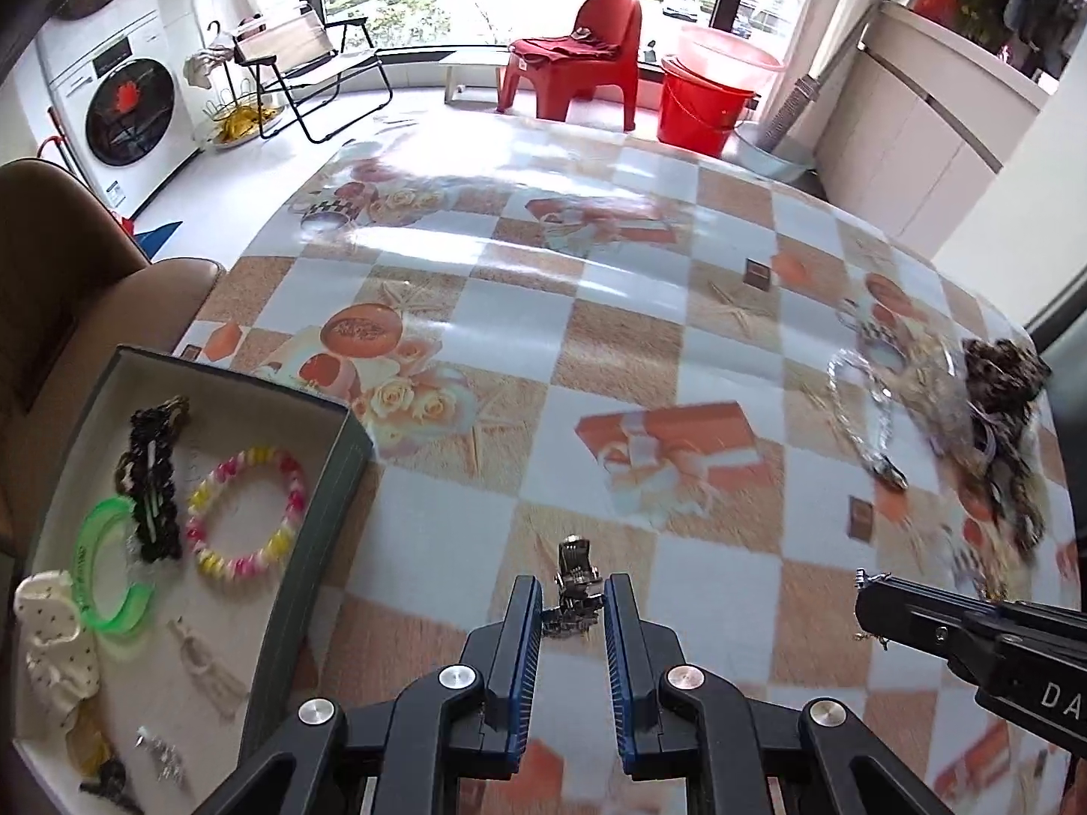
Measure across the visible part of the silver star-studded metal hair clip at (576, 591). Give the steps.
True size ≈ 2.9 cm
Edges: (566, 636), (588, 541)
Size in pixels = √((588 − 566)² + (636 − 541)²) = 98 px
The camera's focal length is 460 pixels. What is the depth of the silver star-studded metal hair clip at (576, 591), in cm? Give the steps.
Distance = focal length × true size ÷ size in pixels = 460 × 2.9 ÷ 98 = 13.6 cm
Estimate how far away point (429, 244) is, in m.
0.27
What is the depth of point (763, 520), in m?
0.22
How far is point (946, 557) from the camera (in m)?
0.22
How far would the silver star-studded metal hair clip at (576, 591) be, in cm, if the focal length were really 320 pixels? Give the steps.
Distance = focal length × true size ÷ size in pixels = 320 × 2.9 ÷ 98 = 9.5 cm
